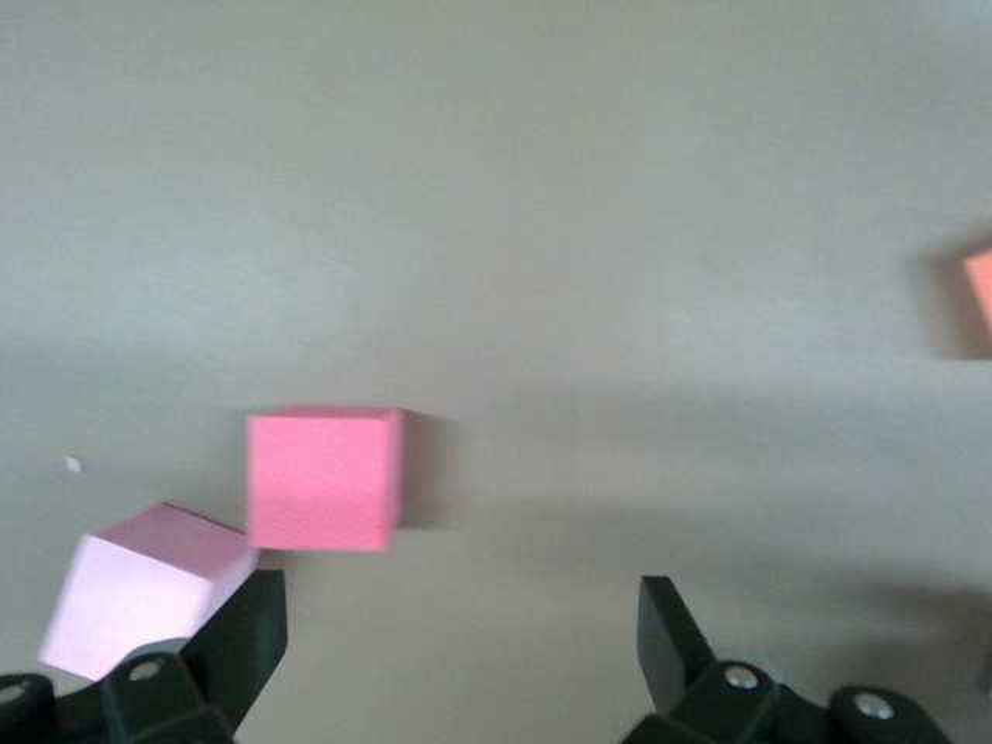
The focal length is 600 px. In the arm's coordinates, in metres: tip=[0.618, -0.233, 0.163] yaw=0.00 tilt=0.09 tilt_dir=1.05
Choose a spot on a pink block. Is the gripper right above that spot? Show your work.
Pink block: pixel (152, 574)
Going straight down, the gripper lands at: (469, 487)
Gap right in the picture ≈ -0.144 m
Gap up in the picture ≈ -0.025 m
Picture right, in the arm's axes = (cos(yaw), sin(yaw)) = (cos(0.00), sin(0.00)) = (1.000, 0.000)
Picture up, in the arm's axes = (-sin(yaw), cos(yaw)) = (0.000, 1.000)
Move = gap right × picture right + gap up × picture up = -0.144 × (1.000, 0.000) + (-0.025) × (0.000, 1.000) = (-0.144, -0.025) m
Goal = tip + move = (0.618, -0.233) + (-0.144, -0.025) = (0.474, -0.258) m
Length of the move = √((-0.144)² + (-0.025)²) = 0.146 m
Lined up (within 0.02 m)? 0.146 ≥ 0.02, so no
